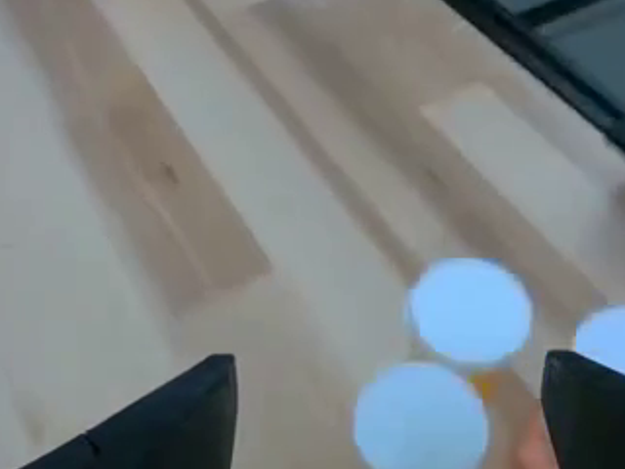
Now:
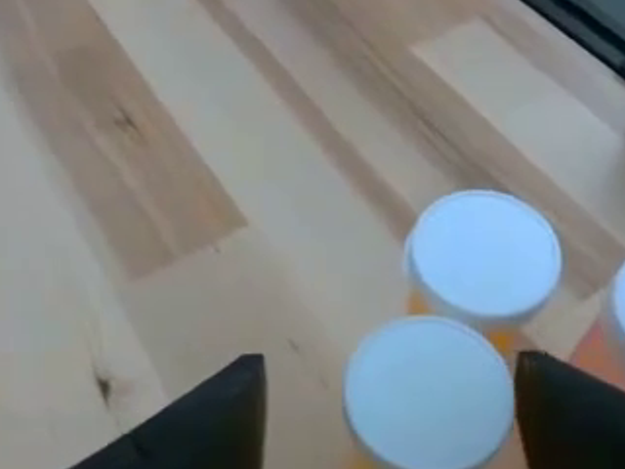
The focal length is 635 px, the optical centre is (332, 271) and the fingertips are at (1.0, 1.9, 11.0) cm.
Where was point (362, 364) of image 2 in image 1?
[368, 397]
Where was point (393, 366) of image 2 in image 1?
[394, 399]
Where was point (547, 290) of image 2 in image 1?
[519, 342]
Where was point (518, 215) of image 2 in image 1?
[495, 279]
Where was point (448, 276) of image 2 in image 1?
[438, 329]
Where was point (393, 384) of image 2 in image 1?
[393, 413]
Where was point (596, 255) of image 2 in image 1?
[573, 306]
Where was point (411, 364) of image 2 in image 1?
[407, 402]
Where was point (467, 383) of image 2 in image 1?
[452, 415]
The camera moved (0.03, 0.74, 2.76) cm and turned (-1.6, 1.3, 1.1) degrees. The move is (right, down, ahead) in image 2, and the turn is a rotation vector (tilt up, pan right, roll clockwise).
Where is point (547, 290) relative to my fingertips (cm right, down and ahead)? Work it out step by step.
Same point in image 1: (519, 342)
Lens distortion: small
Without the rotation = (519, 342) rotated by (1.6, -1.3, -1.1) degrees = (504, 320)
Shift in x = 504 − 547 = -43 px
Pixels from centre = 504 − 332 = 172 px
Depth = (focal length × move right − pixels from centre × move ahead) ÷ shift = (635 × 0.03 − 172 × 2.76) ÷ (-43) = (19.05 − 474.72) ÷ (-43) = -455.67 ÷ (-43) = 10.6 cm
Right of the camera = (x − centre x) × depth ÷ focal length = (547 − 332) × 10.6 ÷ 635 = 3.6 cm
Down from the camera = (y − centre y) × depth ÷ focal length = (290 − 271) × 10.6 ÷ 635 = 0.3 cm
From the fingertips = (right, down, depth) − fingertips = (3.6, 0.3, 10.6) − (1.0, 1.9, 11.0) = (2.6, -1.6, -0.4) cm
Between the fingers? maybe
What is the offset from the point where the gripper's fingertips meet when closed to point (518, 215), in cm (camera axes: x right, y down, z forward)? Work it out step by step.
Same point in image 1: (495, 279)
Lens distortion: small
Without the rotation = (495, 279) rotated by (1.6, -1.3, -1.1) degrees = (480, 258)
Shift in y = 258 − 215 = 43 px
Pixels from centre = 258 − 271 = -13 px
Depth = (focal length × move down − pixels from centre × move ahead) ÷ shift = (635 × 0.74 − (-13) × 2.76) ÷ 43 = (469.9 − (-35.88)) ÷ 43 = 505.78 ÷ 43 = 11.8 cm
Right of the camera = (x − centre x) × depth ÷ focal length = (518 − 332) × 11.8 ÷ 635 = 3.5 cm
Down from the camera = (y − centre y) × depth ÷ focal length = (215 − 271) × 11.8 ÷ 635 = -1.0 cm
From the fingertips = (right, down, depth) − fingertips = (3.5, -1.0, 11.8) − (1.0, 1.9, 11.0) = (2.5, -2.9, 0.8) cm
Between the fingers? no
